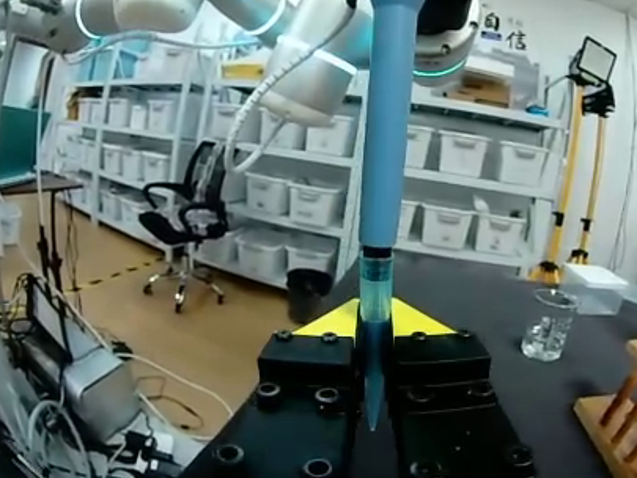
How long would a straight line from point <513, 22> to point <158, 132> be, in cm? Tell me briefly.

Point <513, 22> and point <158, 132> sit about 286 cm from each other.

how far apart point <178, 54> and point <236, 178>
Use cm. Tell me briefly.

Point <178, 54> and point <236, 178> are 111 cm apart.

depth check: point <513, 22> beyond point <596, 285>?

Yes.

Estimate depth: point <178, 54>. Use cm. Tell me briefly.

The camera sees point <178, 54> at a depth of 210 cm.

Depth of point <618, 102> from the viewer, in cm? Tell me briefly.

From the lens, point <618, 102> is about 158 cm away.

